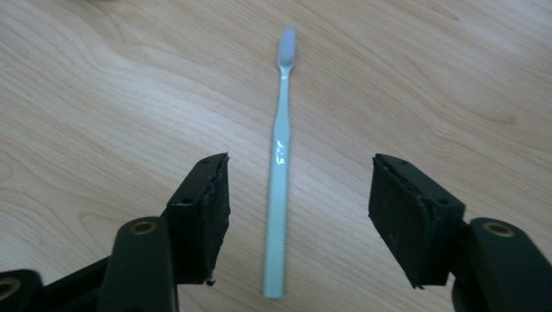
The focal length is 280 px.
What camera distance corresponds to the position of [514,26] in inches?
9.34

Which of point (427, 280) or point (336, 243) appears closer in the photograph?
point (427, 280)

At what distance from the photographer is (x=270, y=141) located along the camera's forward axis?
201 mm

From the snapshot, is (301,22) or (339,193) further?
(301,22)

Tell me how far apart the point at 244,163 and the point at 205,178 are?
0.115 m

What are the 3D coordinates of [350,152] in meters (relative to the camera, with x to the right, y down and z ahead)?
(0.054, -0.002, 0.204)

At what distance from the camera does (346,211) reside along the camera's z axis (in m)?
0.194

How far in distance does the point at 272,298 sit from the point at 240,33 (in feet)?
0.622

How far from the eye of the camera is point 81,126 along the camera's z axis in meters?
0.193

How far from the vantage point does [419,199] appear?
0.073 metres

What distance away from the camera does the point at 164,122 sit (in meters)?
0.198

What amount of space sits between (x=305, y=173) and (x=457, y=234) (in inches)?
5.15

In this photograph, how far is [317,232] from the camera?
0.189 metres

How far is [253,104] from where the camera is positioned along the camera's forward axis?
20.6 cm

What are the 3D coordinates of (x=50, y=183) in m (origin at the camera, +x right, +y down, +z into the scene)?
(-0.147, 0.018, 0.183)

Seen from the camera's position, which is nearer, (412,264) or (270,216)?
(412,264)

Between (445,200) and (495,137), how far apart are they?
0.634 feet

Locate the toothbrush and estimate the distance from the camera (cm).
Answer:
(280,195), 18.8 cm
